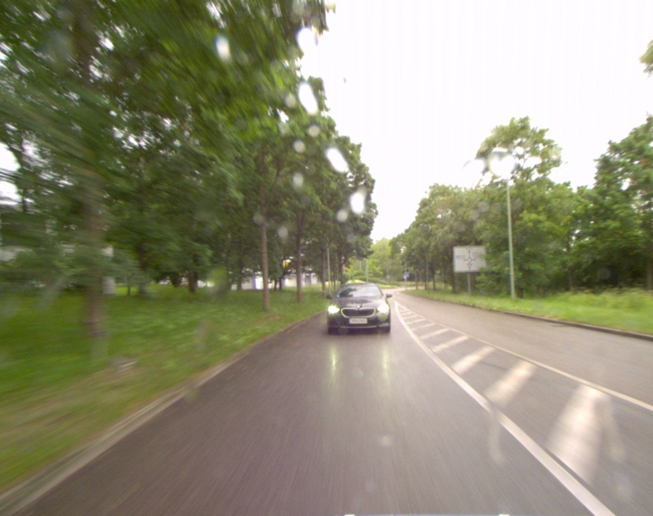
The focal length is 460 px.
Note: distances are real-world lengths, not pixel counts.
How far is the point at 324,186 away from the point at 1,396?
52.9ft

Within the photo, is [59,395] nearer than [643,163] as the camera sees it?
Yes

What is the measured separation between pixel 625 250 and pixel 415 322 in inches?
1020

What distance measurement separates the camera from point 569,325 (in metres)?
14.2

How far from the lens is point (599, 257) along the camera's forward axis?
1409 inches

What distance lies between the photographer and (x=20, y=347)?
8.06 metres

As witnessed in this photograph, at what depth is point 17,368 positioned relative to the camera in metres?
6.19

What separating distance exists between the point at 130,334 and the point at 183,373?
2.92m

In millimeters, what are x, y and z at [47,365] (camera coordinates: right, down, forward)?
(-3734, 1468, 6328)

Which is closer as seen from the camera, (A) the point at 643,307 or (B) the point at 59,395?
(B) the point at 59,395

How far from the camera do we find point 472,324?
1479 cm

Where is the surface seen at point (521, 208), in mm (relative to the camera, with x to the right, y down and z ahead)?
(12728, -3184, 29299)

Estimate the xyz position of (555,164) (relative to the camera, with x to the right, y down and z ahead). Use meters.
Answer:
(15.31, -6.12, 30.10)

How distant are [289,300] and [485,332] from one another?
1472 cm

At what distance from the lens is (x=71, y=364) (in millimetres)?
6763

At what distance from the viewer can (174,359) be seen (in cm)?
852

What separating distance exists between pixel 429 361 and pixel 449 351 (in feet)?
4.31

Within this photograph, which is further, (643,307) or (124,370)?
(643,307)

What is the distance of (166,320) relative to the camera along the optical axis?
42.3 ft

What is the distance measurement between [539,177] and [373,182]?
34.5ft

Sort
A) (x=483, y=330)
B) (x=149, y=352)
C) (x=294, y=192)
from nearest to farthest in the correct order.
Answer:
(x=149, y=352) < (x=483, y=330) < (x=294, y=192)

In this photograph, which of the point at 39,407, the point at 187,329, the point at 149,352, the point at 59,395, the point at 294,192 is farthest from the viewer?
the point at 294,192

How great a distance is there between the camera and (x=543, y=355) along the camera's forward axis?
8.96 meters
